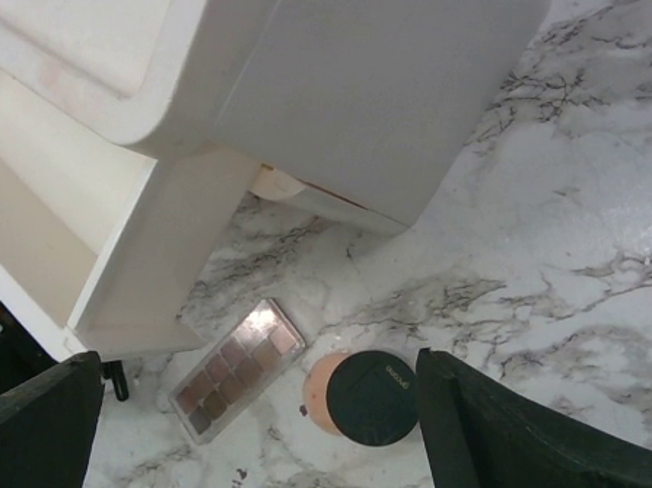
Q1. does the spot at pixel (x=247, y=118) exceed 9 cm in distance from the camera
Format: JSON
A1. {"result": true}

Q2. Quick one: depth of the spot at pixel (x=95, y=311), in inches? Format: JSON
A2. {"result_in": 9.0}

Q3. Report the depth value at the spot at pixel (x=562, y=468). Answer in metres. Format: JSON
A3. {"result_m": 0.074}

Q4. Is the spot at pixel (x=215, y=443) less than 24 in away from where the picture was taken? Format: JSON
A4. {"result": true}

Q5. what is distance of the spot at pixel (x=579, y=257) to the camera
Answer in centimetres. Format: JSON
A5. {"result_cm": 35.7}

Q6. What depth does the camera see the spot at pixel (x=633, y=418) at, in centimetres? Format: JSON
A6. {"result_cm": 33.4}

